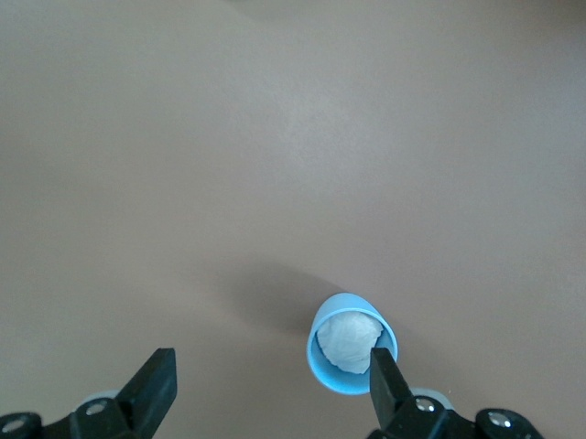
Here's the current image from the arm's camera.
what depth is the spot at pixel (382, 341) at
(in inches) 14 inches
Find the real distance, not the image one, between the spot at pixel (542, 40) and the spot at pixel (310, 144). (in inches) 11 inches
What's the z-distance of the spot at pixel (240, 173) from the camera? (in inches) 16 inches
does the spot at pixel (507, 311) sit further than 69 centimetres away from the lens no
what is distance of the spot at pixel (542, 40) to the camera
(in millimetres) 377 millimetres
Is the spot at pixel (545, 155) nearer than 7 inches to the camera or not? no
